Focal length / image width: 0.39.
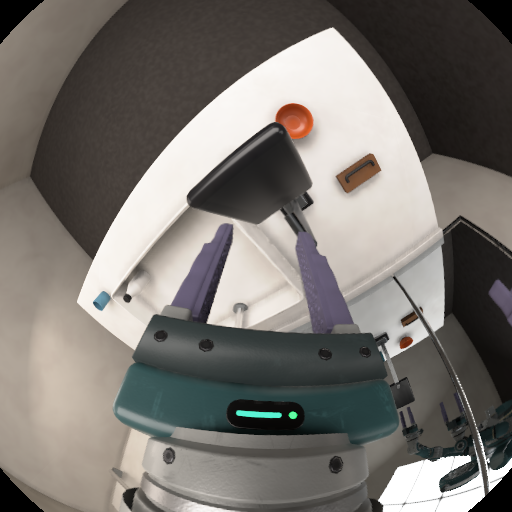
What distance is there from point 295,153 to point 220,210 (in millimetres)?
102

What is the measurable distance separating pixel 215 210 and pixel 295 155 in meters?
0.103

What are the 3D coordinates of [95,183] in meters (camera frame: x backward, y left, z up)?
(-1.397, 1.538, 0.695)

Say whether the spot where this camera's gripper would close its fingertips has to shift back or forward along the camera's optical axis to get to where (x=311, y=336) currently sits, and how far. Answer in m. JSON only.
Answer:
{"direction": "back", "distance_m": 0.106}

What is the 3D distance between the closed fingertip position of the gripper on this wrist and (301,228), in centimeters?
13.8

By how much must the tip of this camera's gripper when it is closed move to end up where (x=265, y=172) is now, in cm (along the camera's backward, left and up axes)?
(-2.2, -0.2, 6.8)

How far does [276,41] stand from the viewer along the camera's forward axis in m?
0.811

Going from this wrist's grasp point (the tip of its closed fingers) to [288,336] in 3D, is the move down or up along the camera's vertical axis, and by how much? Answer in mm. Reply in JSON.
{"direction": "down", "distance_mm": 42}

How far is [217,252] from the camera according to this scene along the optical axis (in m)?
0.122

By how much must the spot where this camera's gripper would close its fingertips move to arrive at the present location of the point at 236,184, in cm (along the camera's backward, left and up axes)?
(-1.7, 2.6, 5.3)

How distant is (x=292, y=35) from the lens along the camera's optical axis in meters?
0.769

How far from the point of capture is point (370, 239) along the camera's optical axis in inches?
24.87

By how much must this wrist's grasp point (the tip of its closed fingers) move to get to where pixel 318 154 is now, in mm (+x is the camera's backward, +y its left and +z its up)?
(-338, -172, 275)

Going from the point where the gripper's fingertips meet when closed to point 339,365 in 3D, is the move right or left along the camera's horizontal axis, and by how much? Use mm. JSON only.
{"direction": "right", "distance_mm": 18}

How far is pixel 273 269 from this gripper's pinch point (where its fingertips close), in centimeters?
55.7

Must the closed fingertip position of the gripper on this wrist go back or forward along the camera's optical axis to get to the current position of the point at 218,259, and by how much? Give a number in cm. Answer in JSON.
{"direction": "back", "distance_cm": 5.2}

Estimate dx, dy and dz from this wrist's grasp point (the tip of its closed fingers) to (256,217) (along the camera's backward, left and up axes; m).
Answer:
(-0.125, 0.007, 0.041)

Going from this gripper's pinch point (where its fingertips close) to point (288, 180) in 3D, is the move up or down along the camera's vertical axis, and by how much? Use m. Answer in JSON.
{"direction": "up", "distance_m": 0.076}

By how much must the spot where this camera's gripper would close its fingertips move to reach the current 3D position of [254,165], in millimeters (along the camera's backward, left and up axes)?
(-2, 9, 66)

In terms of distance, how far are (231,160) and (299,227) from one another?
159 mm
